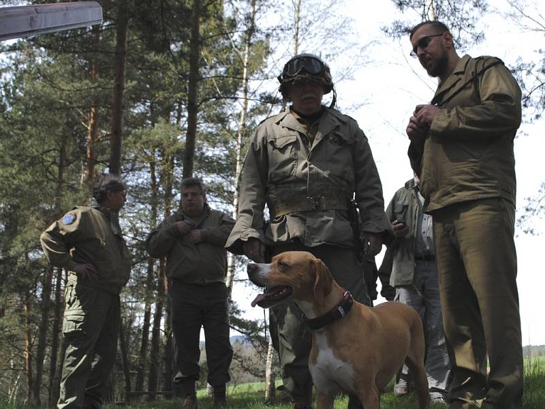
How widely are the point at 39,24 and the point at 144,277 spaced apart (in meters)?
21.5

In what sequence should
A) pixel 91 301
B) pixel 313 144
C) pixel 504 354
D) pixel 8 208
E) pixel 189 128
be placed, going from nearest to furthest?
pixel 504 354, pixel 313 144, pixel 91 301, pixel 189 128, pixel 8 208

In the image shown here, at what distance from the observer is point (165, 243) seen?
7.20 metres

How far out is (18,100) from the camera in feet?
69.9

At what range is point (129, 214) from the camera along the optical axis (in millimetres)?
23219

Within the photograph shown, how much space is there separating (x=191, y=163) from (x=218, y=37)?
254 inches

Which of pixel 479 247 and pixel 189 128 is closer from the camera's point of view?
pixel 479 247

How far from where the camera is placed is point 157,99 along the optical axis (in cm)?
1980

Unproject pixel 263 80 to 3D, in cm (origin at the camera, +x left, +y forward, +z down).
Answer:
(27, 1850, -366)

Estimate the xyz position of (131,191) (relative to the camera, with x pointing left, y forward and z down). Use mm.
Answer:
(5281, 23359, -471)

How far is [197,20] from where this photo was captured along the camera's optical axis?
542 inches

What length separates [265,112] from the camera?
1967cm

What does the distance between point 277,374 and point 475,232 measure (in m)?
17.4

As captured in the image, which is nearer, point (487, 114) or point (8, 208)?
point (487, 114)

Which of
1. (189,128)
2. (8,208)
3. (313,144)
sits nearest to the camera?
(313,144)

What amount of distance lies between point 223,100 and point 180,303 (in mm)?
13954

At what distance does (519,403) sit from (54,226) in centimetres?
470

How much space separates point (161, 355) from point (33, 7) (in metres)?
22.7

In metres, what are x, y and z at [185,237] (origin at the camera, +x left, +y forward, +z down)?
(1.01, 7.26, 0.38)

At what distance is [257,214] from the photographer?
15.1 ft

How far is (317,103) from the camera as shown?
4676 mm

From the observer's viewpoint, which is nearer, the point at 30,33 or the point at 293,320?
the point at 30,33

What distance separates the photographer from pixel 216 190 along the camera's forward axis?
20562mm
